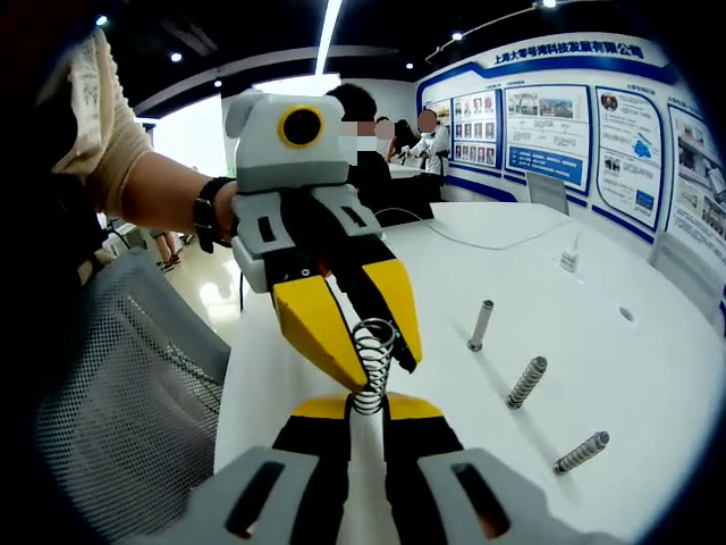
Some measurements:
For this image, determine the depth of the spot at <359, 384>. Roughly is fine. approx. 3in
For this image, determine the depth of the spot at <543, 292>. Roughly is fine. approx. 12in
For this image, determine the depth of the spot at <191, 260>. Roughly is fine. approx. 95in
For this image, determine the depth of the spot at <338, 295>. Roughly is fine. approx. 13in
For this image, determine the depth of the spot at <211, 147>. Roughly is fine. approx. 125in
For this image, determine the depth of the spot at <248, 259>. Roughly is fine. approx. 4in
